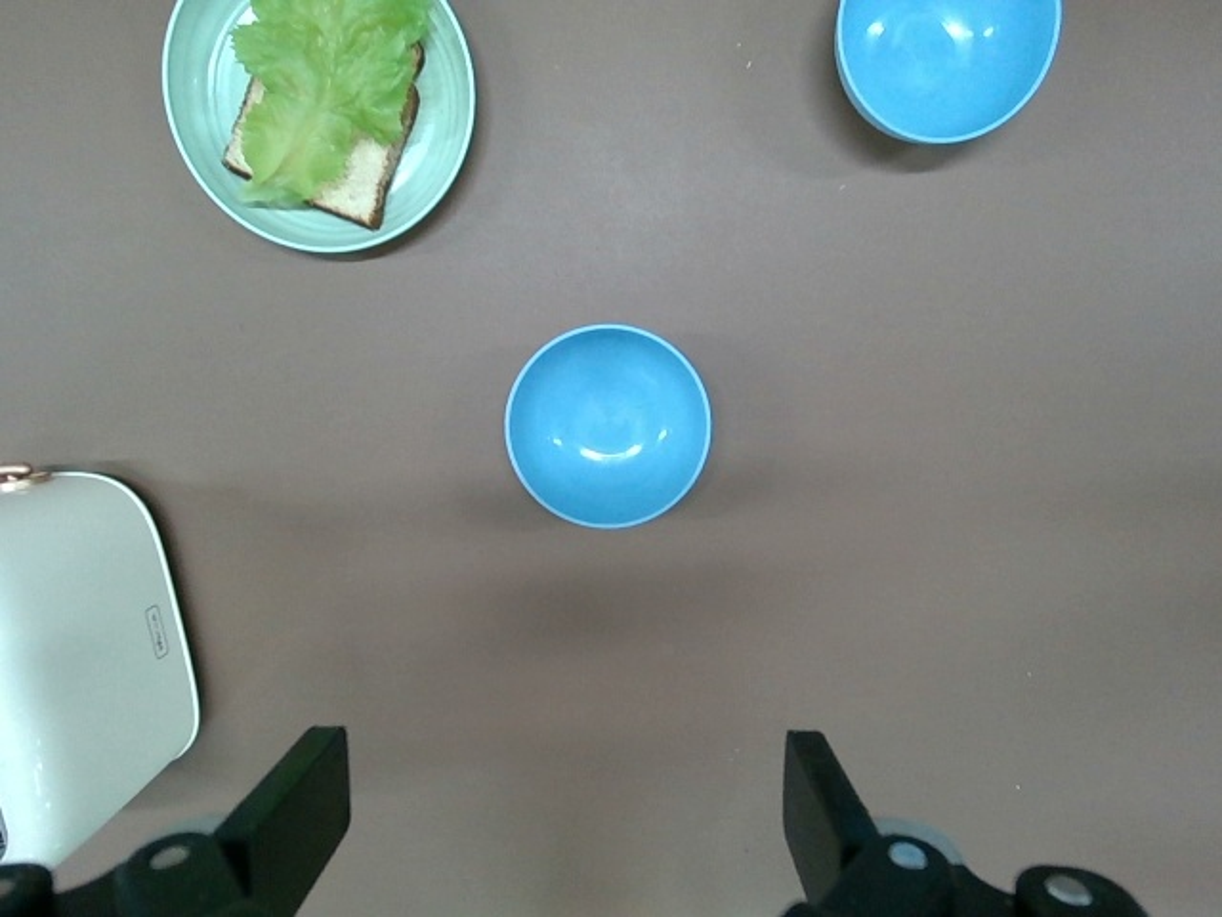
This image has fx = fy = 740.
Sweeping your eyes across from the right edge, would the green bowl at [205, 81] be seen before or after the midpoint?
After.

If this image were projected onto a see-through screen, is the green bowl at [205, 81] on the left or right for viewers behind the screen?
Right.

